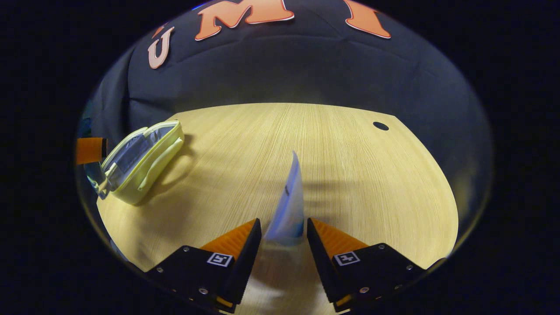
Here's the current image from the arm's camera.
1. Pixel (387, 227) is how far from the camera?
13.2 cm.
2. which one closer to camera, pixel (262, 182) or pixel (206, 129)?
Pixel (262, 182).
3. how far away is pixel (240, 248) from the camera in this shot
8.7 cm.
